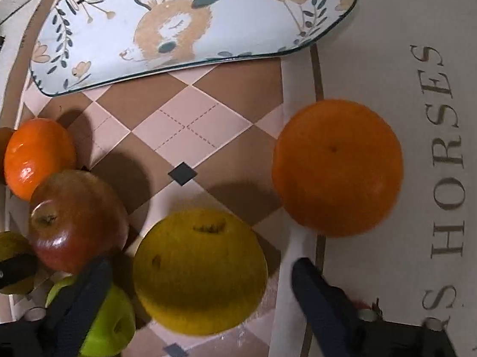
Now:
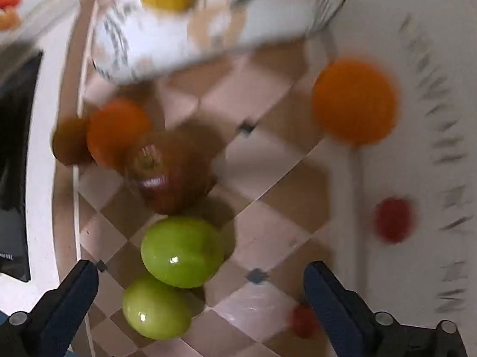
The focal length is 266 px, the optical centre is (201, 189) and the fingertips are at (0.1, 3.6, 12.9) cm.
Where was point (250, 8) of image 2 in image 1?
[216, 12]
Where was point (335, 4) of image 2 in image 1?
[332, 17]
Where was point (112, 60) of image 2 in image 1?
[50, 62]
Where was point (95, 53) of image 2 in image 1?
[36, 51]
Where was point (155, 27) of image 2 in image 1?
[102, 26]
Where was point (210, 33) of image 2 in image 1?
[161, 40]
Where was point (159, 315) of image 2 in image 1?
out of view
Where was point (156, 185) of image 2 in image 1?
[50, 247]
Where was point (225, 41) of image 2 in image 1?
[177, 53]
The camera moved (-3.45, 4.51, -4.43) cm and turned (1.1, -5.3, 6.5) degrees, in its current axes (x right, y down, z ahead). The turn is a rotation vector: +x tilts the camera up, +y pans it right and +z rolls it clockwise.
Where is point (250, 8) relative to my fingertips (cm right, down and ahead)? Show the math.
In image 1: (216, 12)
Lens distortion: too large to triangulate
Depth ≈ 20.3 cm
Right of the camera ≈ 4.5 cm
Down from the camera ≈ -17.0 cm
Offset = (right, down, depth) − fingertips = (4.5, -17.0, 20.3) − (0.1, 3.6, 12.9) = (4.4, -20.6, 7.4) cm
Would the fingertips close on that exact spot? no
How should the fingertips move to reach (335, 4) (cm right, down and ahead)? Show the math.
In image 1: (332, 17)
Lens distortion: too large to triangulate
Depth ≈ 15.4 cm
Right of the camera ≈ 10.8 cm
Down from the camera ≈ -15.1 cm
Offset = (right, down, depth) − fingertips = (10.8, -15.1, 15.4) − (0.1, 3.6, 12.9) = (10.7, -18.7, 2.5) cm
Would the fingertips close on that exact spot? no
